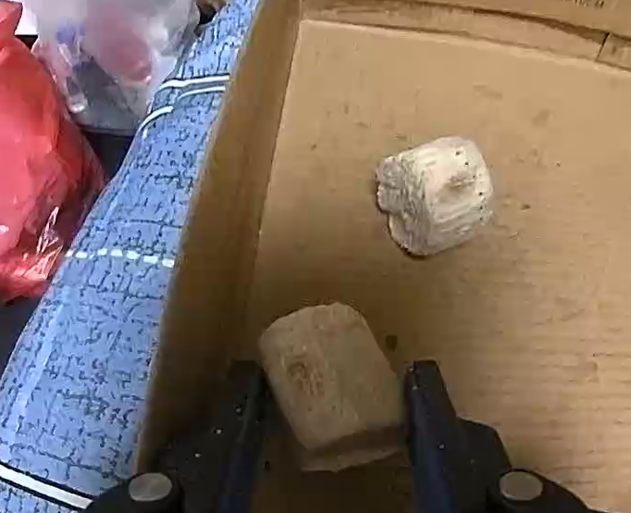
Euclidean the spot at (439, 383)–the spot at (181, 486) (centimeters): 5.4
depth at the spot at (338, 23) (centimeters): 21.0
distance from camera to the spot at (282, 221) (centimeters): 16.3
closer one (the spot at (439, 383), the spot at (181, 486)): spot at (181, 486)
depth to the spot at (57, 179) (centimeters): 47.8
